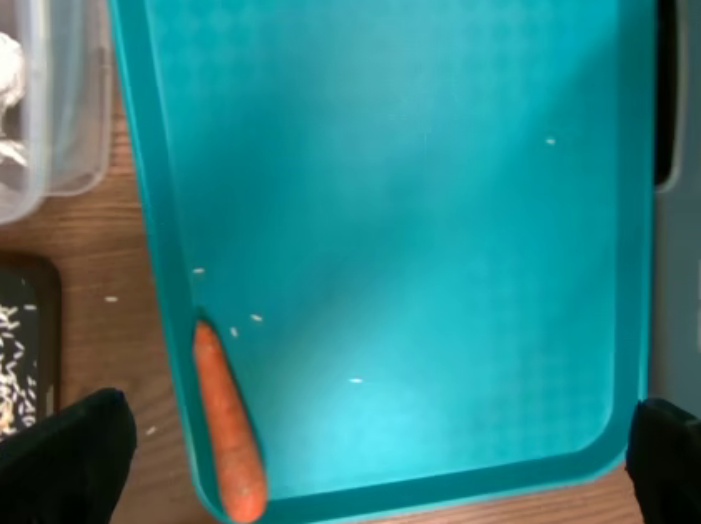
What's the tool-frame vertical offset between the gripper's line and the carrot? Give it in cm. Down 19.9 centimetres
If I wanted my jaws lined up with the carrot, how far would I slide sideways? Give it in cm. Left 8.7 centimetres
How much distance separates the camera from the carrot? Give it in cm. Around 32.4 centimetres
